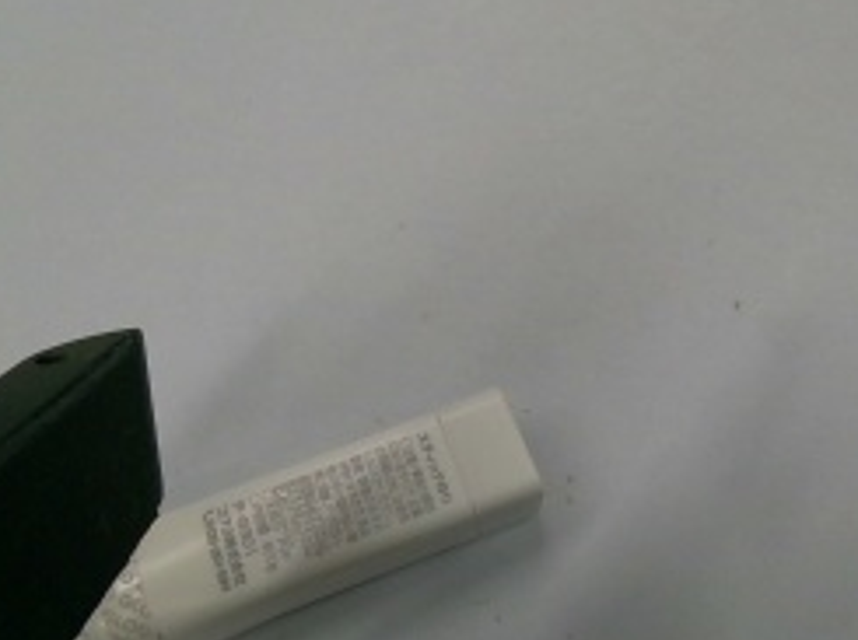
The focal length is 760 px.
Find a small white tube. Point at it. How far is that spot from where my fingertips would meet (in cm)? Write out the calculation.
Where the fingertips would meet: pixel (537, 360), depth ≈ 11.2 cm
Small white tube: pixel (274, 543), depth ≈ 12.0 cm
Forward = object depth − fingertip depth = 12.0 − 11.2 = 0.8 cm
Right of the fingertips ≈ -4.1 cm
Down from the fingertips ≈ 2.9 cm
Distance = √(forward² + right² + down²) = √(0.8² + (-4.1)² + 2.9²) = 5.1 cm
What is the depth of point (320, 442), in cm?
14.9
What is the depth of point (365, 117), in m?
0.178
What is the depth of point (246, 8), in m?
0.195
